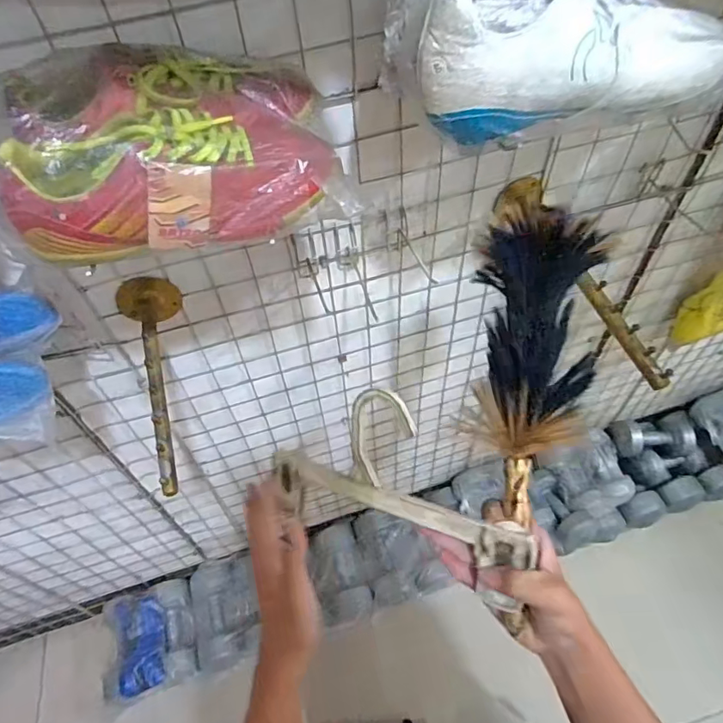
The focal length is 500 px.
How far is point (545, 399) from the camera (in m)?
0.369
